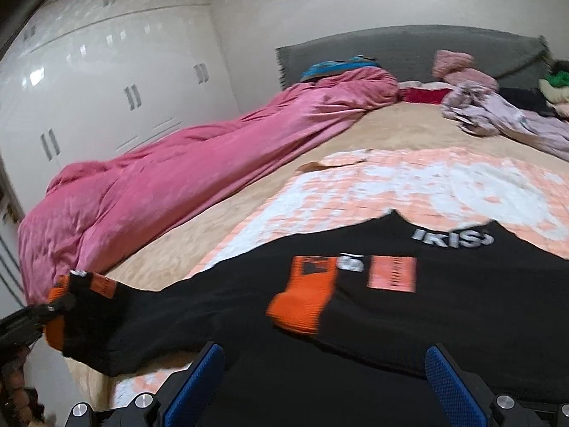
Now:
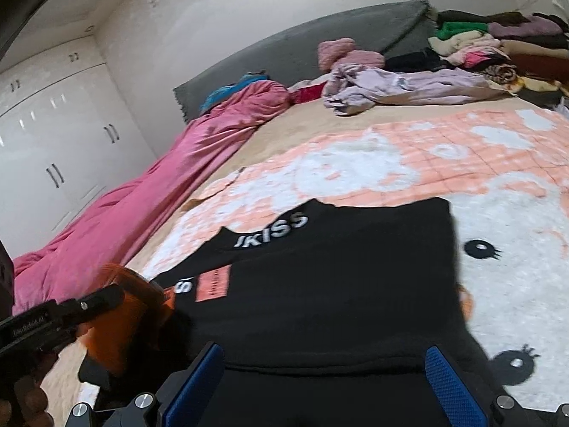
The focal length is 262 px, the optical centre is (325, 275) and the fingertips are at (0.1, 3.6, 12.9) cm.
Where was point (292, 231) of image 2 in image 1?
[480, 246]
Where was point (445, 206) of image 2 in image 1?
out of view
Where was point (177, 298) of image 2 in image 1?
[341, 274]
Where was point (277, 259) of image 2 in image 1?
[468, 270]
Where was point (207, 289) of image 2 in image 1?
[386, 277]
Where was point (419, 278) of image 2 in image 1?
out of view
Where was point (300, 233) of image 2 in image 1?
[485, 251]
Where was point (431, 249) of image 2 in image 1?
out of view
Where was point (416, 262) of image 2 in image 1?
out of view
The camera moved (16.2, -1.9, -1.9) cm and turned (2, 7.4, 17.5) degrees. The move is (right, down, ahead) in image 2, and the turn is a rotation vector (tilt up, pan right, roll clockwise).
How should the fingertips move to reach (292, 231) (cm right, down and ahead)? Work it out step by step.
In image 1: (480, 246)
Lens distortion: too large to triangulate
Depth ≈ 29.6 cm
Right of the camera = (x - centre x) * depth / focal length = (292 - 325) * 29.6 / 262 = -3.7 cm
Down from the camera = (y - centre y) * depth / focal length = (231 - 275) * 29.6 / 262 = -5.0 cm
Offset = (right, down, depth) - fingertips = (-3.7, -5.0, 29.6) - (0.1, 3.6, 12.9) = (-3.8, -8.6, 16.7) cm
Would the fingertips close on that exact spot? no
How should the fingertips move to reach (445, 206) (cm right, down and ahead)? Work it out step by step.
In image 1: out of view, so can't triangulate
Depth ≈ 22.6 cm
Right of the camera ≈ 11.6 cm
Down from the camera ≈ -6.6 cm
Offset = (right, down, depth) - fingertips = (11.6, -6.6, 22.6) - (0.1, 3.6, 12.9) = (11.5, -10.2, 9.7) cm
Would the fingertips close on that exact spot? no
